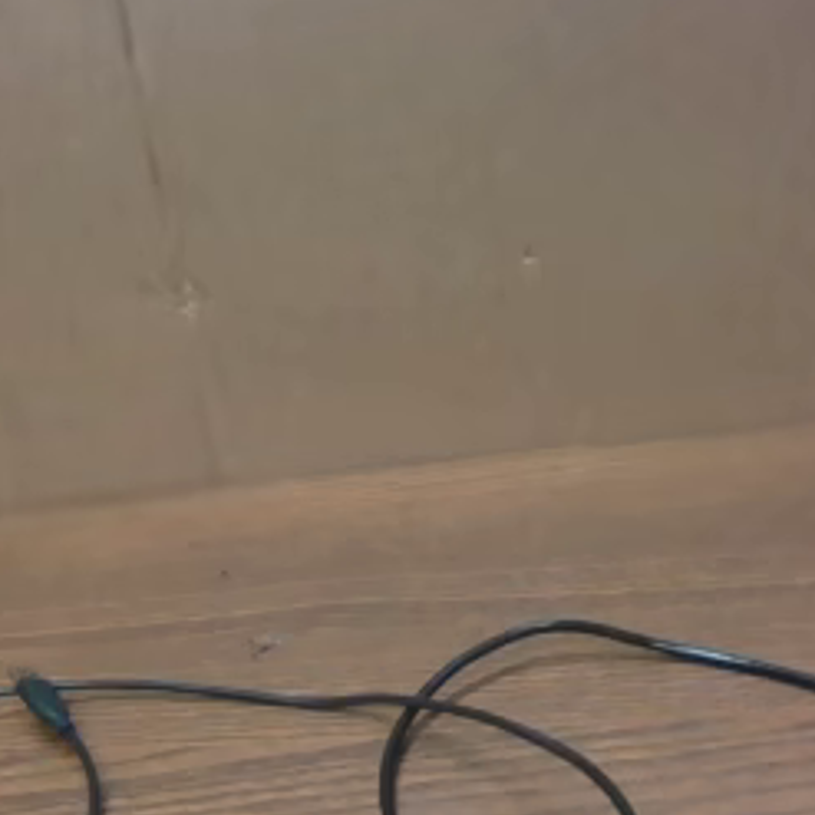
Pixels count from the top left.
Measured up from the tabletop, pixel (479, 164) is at 16.4 cm.
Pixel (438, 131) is 18.4 cm above the tabletop.
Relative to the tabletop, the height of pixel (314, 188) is 16.5 cm.
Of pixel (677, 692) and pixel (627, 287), pixel (677, 692) is lower.
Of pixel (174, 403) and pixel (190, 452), pixel (174, 403) is higher.
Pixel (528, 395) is 3.4 cm above the tabletop.
